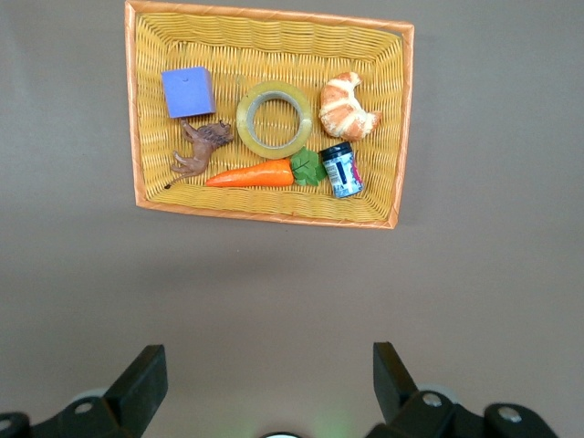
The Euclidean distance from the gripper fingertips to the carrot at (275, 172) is 16 in.
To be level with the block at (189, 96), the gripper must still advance 14 in.
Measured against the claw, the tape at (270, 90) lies left.
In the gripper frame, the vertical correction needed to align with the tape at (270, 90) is 8 in up.
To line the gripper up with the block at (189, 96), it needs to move 5 in left.
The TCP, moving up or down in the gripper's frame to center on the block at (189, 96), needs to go 8 in up.
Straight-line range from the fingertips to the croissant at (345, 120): 16 in.
